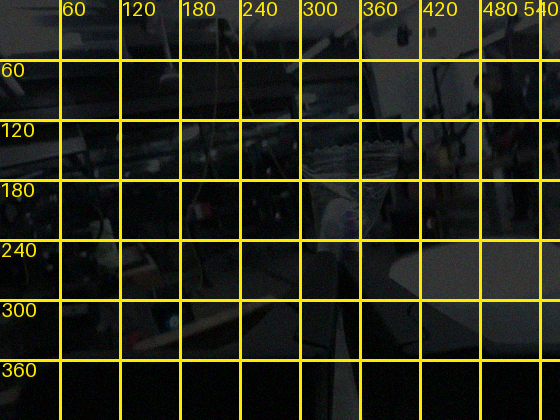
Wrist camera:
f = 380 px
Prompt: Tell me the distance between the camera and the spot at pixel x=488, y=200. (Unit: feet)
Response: 10.2 ft

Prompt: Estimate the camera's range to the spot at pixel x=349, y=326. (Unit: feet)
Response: 0.3 ft

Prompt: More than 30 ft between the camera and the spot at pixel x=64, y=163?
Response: No

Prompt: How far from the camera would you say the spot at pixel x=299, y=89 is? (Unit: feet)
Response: 16.4 ft

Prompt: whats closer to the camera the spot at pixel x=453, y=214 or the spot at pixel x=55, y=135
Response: The spot at pixel x=453, y=214

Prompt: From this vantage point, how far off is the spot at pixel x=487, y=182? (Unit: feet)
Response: 10.1 ft

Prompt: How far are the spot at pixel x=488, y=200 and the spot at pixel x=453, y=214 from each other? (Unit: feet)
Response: 1.2 ft

